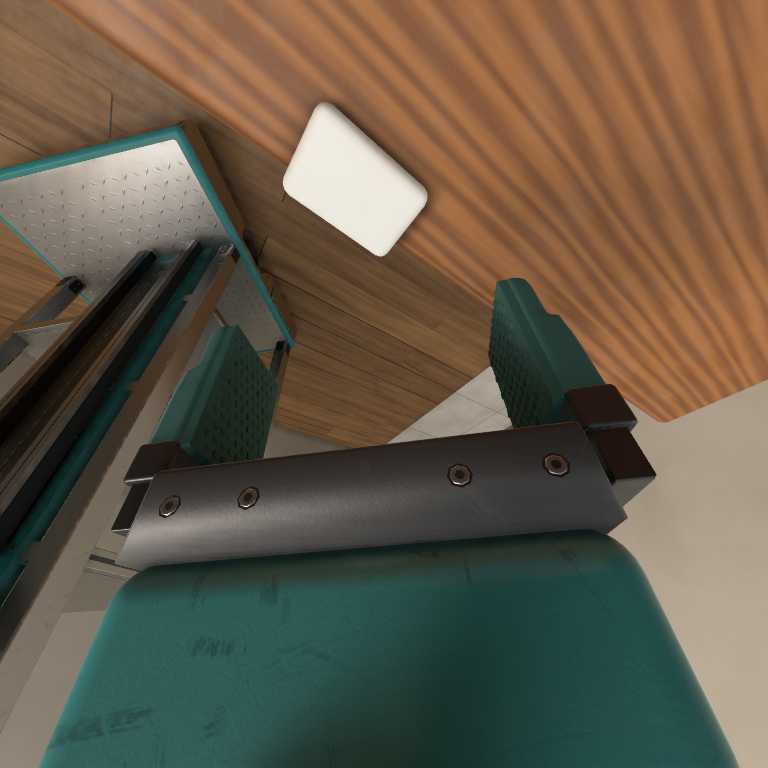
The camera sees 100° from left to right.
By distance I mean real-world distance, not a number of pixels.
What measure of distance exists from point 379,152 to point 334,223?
0.054 meters

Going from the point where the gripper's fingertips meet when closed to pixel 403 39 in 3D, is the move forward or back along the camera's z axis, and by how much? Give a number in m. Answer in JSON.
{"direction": "forward", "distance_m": 0.049}

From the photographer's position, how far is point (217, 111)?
0.657ft

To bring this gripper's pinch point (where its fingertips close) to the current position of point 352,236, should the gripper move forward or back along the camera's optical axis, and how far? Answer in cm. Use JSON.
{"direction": "forward", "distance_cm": 11.4}

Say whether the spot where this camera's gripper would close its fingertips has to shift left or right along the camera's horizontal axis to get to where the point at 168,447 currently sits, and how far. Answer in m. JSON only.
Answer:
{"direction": "left", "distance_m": 0.053}

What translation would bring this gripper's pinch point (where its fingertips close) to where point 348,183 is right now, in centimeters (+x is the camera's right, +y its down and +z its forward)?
(-1.9, -11.8, 8.6)

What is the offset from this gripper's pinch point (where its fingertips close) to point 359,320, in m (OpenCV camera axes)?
(-0.091, -0.232, 1.132)

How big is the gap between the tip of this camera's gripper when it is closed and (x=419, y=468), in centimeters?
7.5

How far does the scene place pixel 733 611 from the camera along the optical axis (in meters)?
0.969

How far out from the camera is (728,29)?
0.592ft

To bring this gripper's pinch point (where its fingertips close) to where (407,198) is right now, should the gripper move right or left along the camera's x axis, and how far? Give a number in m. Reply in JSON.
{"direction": "right", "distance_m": 0.021}

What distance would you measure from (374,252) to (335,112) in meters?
0.089

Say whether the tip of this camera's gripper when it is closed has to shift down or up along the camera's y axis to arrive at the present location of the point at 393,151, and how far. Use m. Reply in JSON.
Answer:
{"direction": "up", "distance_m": 0.141}

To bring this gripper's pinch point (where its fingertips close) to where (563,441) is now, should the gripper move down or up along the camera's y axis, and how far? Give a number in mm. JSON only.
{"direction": "down", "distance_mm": 29}

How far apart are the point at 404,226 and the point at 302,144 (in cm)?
8.3

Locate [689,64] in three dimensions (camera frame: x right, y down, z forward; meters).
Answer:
(0.181, -0.190, 0.191)

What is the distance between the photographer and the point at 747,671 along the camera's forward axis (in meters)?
0.912

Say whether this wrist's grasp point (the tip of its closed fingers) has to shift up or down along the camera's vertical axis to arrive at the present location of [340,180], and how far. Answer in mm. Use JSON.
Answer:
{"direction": "up", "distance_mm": 119}

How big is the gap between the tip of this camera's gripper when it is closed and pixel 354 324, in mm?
1172

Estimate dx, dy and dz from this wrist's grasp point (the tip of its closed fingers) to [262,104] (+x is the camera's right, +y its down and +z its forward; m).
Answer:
(-0.070, -0.155, 0.067)
